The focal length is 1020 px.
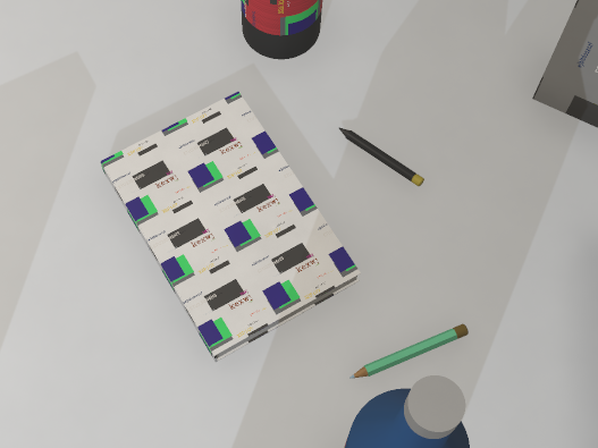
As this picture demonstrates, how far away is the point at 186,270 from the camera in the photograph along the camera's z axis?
85.9 centimetres

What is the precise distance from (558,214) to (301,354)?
26.3cm

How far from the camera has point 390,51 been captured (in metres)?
0.975

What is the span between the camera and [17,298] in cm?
86.5

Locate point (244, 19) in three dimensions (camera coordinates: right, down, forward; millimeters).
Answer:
(-51, -191, 947)

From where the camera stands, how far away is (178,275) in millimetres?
857

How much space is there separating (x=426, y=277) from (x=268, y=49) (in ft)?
0.861

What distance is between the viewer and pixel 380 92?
0.957 m

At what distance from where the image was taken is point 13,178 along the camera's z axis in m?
0.911

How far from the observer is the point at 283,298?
85.1 cm

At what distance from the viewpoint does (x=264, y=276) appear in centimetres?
85.9

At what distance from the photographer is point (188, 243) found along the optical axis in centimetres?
86.9

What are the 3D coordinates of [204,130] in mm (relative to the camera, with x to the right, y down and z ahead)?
(-85, -84, 913)

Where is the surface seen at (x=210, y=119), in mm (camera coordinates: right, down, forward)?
(-80, -95, 918)
